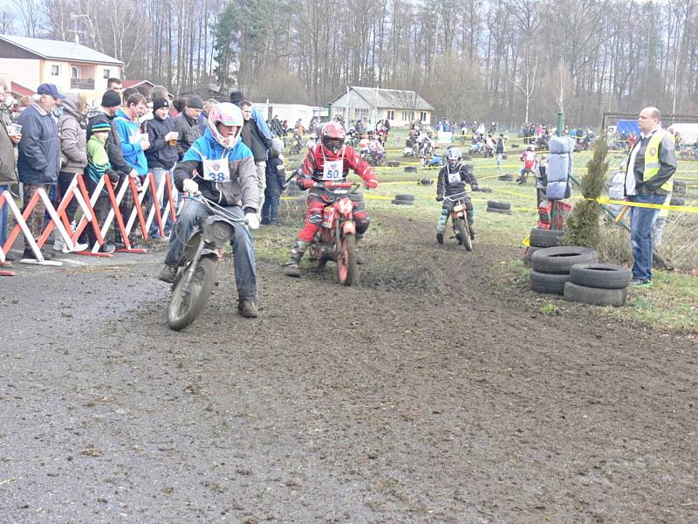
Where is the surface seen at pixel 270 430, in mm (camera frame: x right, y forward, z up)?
(-493, 5285, -1048)

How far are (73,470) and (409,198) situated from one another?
1687cm

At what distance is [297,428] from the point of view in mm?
5332

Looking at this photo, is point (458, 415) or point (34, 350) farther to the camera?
point (34, 350)

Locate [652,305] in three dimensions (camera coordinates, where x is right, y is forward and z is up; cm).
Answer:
(344, 961, -49)

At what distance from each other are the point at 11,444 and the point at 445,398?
9.39ft

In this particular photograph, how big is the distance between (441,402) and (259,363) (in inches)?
61.8

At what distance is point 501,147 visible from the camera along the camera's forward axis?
144 ft

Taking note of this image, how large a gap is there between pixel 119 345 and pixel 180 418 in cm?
187

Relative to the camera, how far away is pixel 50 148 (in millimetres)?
10977

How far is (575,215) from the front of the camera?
1098 cm

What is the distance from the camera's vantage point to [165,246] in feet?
42.3

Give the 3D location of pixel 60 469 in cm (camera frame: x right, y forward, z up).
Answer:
(-154, 454, -111)

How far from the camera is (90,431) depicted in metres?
5.09

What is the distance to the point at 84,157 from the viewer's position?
11.7 m

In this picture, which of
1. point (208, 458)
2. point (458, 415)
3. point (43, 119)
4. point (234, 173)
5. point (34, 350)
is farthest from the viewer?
point (43, 119)

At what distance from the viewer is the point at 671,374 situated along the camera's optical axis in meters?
6.95

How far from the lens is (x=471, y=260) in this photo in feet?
41.4

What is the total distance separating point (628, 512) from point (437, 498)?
0.99 m

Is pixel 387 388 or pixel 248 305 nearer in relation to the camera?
pixel 387 388

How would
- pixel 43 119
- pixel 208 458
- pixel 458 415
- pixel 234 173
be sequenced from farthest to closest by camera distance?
pixel 43 119, pixel 234 173, pixel 458 415, pixel 208 458

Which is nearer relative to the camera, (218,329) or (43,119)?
(218,329)

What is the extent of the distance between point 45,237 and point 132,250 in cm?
146
